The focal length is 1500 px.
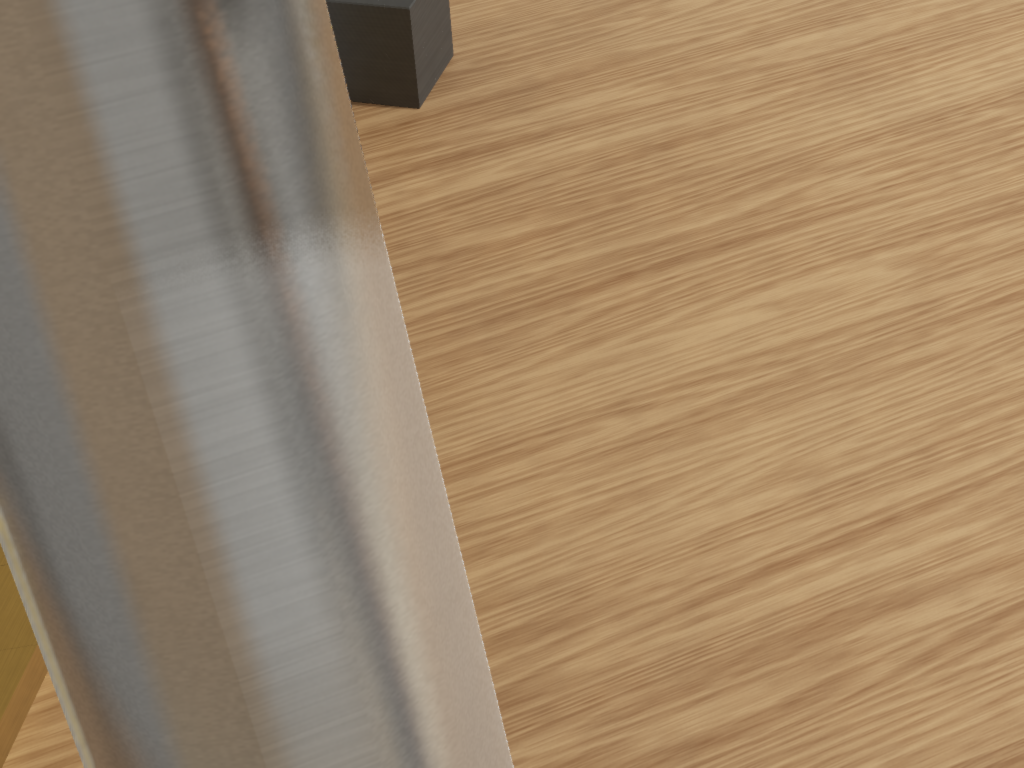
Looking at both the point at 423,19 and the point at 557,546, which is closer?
the point at 557,546

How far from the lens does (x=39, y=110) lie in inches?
6.80

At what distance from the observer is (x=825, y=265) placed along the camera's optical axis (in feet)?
2.21

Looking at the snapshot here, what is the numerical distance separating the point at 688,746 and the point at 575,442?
0.486 ft

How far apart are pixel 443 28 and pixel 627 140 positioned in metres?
0.13

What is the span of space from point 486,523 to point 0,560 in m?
0.18

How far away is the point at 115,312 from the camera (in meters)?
0.18

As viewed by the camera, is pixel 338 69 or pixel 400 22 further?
pixel 400 22

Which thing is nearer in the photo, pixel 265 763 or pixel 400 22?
pixel 265 763

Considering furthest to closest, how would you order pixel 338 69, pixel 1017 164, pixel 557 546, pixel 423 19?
pixel 423 19 > pixel 1017 164 > pixel 557 546 > pixel 338 69

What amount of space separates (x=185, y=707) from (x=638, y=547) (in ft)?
1.18

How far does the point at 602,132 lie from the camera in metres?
0.77

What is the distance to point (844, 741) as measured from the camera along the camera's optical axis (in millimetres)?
482

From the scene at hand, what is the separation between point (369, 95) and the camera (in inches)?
31.33

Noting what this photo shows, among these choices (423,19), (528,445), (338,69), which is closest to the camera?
(338,69)

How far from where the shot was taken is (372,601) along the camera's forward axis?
0.680 feet

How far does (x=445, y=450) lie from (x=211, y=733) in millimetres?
390

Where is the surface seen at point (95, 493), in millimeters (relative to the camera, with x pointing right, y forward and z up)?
(-53, 192, -14)

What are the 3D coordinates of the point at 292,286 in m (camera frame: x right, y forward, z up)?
(-0.028, 0.191, 0.012)

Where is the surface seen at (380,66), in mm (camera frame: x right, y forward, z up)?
(-68, 782, 165)

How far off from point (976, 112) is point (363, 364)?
24.90 inches

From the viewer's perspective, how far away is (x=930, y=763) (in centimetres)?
47.4

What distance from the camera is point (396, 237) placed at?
706 millimetres
